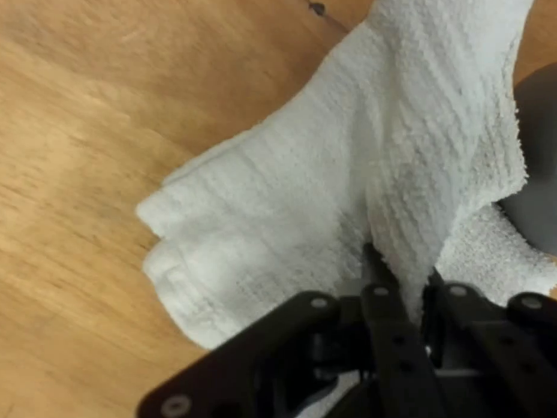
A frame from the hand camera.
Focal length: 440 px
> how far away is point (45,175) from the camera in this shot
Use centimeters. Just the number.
17.7
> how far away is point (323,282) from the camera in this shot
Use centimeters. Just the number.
17.1
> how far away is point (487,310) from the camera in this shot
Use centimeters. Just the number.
11.5
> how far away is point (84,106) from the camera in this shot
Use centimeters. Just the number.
17.3
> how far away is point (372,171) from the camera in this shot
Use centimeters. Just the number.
15.1
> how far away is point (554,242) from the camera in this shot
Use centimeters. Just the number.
16.8
